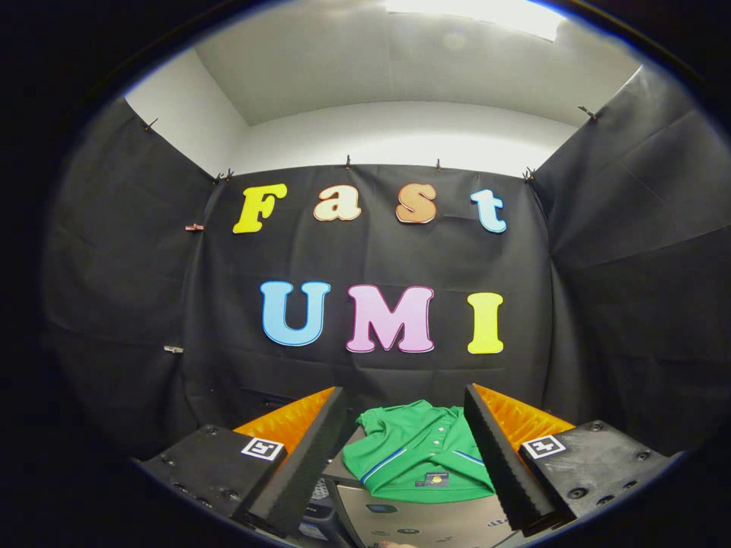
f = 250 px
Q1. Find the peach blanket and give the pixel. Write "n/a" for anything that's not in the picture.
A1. n/a

Q2. How far from the camera would you say the folded green shirt is, in meters? Write "n/a" for anything that's not in the picture.
A2. 0.270

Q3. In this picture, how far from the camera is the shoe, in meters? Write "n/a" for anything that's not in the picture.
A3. n/a

